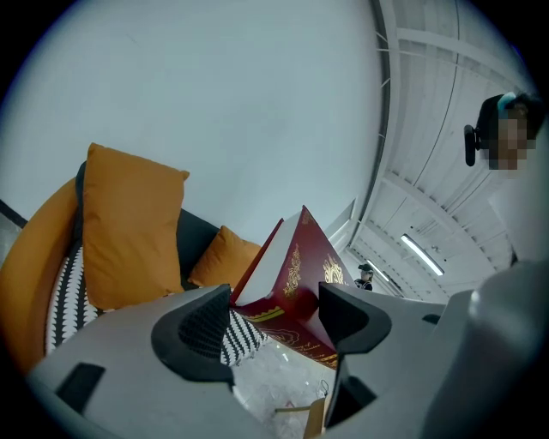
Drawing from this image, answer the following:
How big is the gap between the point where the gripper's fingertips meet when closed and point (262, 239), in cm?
95.7

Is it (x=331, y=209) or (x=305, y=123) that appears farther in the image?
(x=331, y=209)

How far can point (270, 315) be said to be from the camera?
0.228 feet

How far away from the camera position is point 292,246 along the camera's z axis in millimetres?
99

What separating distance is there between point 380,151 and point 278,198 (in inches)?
76.37

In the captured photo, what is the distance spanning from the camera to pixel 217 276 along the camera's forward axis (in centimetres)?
60.5

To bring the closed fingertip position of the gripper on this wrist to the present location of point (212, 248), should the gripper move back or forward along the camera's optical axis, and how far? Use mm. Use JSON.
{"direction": "forward", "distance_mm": 467}

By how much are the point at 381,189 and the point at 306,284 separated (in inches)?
119.95

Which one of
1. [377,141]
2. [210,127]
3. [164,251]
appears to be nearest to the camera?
[164,251]

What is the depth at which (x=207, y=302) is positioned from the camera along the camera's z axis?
57 mm

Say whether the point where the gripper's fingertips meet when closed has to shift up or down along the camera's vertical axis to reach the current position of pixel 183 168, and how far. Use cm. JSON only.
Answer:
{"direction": "up", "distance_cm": 27.0}

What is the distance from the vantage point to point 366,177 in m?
1.75

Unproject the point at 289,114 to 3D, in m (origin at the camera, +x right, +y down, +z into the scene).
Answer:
(0.071, -0.545, 0.540)

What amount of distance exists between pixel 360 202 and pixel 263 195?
2.54 m

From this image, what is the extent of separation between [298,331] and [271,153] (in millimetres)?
718

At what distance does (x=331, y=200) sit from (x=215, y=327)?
1.59 m

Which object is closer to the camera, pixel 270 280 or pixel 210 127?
pixel 270 280

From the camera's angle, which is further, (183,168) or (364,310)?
(183,168)

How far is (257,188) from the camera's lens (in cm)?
73.1

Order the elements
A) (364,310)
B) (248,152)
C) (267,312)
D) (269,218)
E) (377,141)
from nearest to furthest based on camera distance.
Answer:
(364,310), (267,312), (248,152), (269,218), (377,141)

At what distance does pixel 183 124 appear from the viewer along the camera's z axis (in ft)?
1.11

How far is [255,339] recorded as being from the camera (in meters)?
0.60

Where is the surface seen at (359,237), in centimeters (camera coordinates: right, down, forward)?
(270.1, 46.9, 371.8)

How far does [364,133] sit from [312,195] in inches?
35.62

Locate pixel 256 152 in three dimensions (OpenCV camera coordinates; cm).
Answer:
(-9.4, -34.4, 58.4)

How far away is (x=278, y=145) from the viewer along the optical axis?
627 millimetres

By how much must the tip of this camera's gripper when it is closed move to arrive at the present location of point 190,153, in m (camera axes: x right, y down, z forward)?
(-0.340, -0.324, 0.306)
